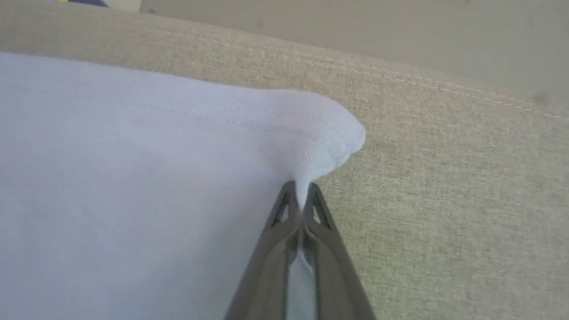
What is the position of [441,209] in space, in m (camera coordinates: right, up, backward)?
(0.076, -0.024, -0.121)

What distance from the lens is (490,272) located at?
118mm

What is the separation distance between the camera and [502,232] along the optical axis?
121mm

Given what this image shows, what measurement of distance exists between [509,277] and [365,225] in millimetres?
78

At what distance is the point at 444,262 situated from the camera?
0.117 m

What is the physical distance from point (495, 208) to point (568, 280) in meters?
0.057

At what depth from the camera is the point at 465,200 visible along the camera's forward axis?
0.122 metres

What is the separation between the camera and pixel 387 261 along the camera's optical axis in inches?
4.54

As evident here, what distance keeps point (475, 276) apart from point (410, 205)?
0.046m

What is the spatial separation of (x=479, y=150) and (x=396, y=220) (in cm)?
5.9

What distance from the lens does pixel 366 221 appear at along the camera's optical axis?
0.385 ft

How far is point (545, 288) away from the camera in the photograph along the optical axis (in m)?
0.119

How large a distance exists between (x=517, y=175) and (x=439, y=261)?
0.208 ft

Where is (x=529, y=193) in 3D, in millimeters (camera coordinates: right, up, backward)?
(127, -17, -126)

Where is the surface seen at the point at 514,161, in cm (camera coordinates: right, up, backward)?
(12.0, -0.1, -12.9)

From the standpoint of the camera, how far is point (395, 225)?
0.387ft

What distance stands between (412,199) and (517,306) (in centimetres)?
7.5

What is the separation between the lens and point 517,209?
124 millimetres
